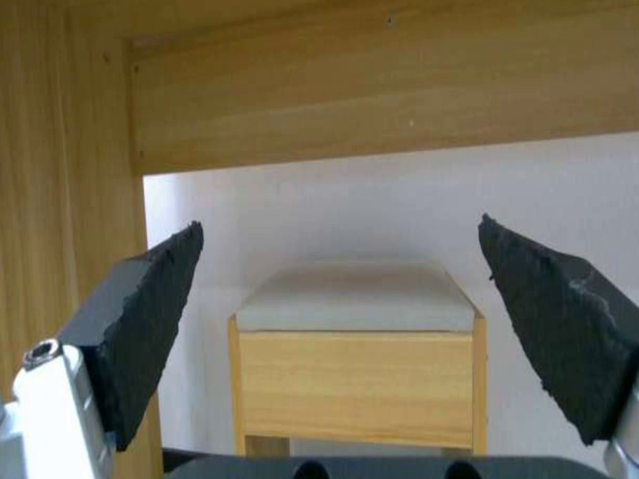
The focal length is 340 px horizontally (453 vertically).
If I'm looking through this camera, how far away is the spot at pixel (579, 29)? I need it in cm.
52.3 centimeters.
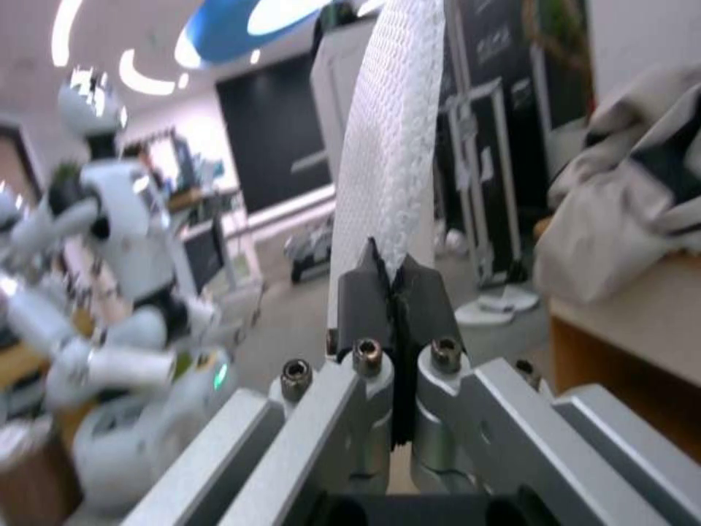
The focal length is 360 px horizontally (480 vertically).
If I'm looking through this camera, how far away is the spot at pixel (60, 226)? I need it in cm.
112.3 centimeters.
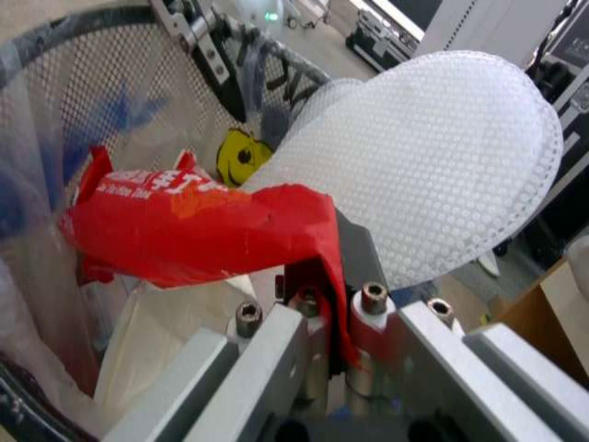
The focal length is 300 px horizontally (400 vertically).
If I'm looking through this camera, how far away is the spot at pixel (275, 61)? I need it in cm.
25.5 centimeters.
